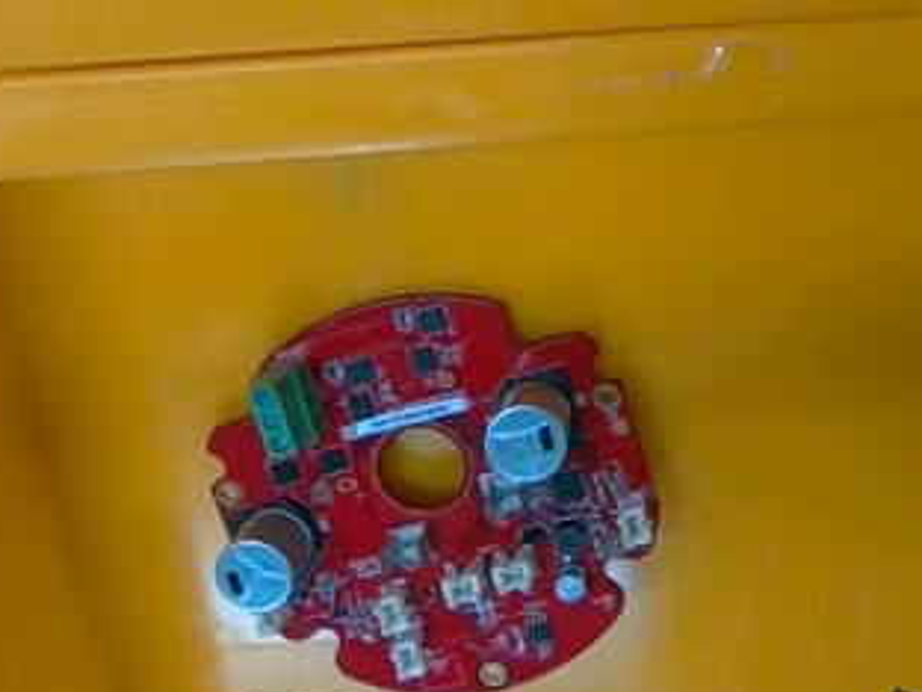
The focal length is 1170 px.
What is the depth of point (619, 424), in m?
0.241
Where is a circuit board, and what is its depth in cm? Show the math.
Position in the image: (494, 584)
Edges: (306, 540), (634, 430)
Size in the image = √((634 - 306)² + (540 - 430)²) = 346 px
Real size ≈ 7.4 cm
Depth = focal length × real size / size in the image = 1170 × 7.4 / 346 = 25.0 cm
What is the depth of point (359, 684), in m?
0.272
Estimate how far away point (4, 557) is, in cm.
23.7
